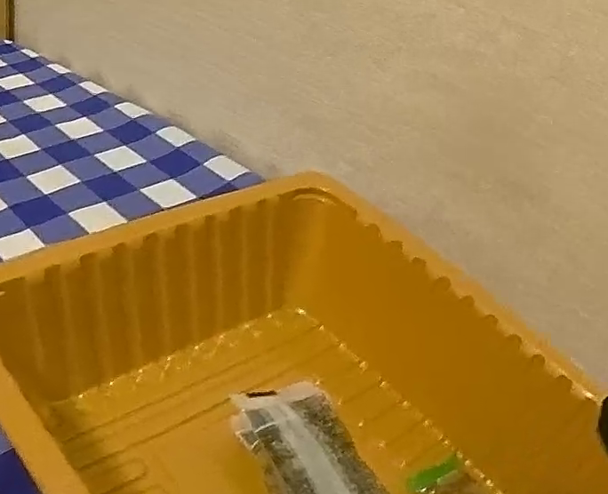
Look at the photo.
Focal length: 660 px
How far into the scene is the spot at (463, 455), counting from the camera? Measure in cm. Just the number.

29.9

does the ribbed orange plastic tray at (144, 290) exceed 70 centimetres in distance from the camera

no

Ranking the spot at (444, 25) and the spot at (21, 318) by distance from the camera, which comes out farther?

spot at (444, 25)

